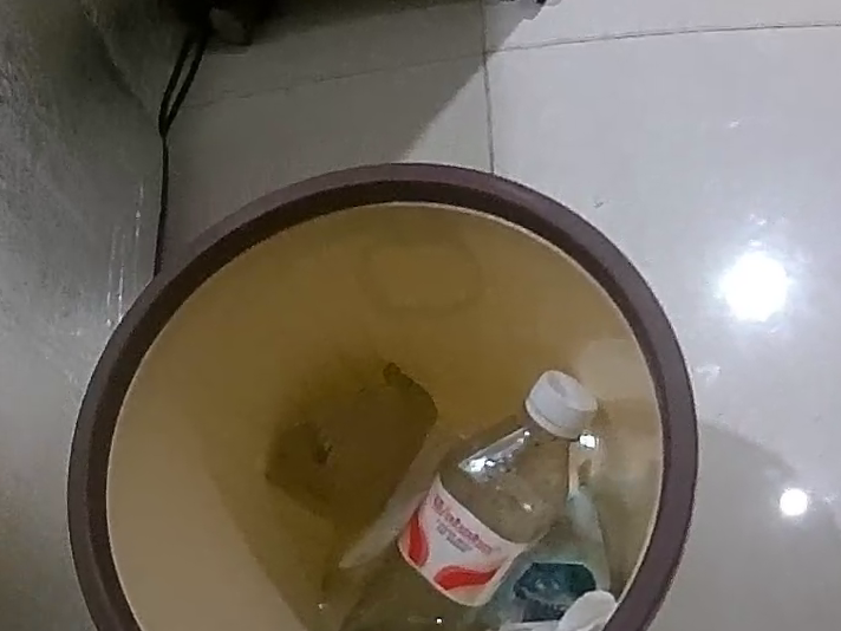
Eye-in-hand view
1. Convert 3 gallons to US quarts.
Three US gallons equal 12 US quarts.
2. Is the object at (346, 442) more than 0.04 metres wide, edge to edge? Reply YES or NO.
YES
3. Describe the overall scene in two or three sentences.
A round bin with a dark brown rim and a cream-coloured inside stands on a pale, glossy tiled floor, seen from above. Inside it are a clear plastic bottle with a white cap, another item with a teal patch, and a darker brownish shape. A dark cord hangs down at the left, beside a greyish surface.
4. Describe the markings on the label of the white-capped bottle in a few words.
Red curved shapes and lettering on white
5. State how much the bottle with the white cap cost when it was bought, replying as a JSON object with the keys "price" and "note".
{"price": null, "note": "The photo doesn't show what the bottle cost, so I can't tell."}
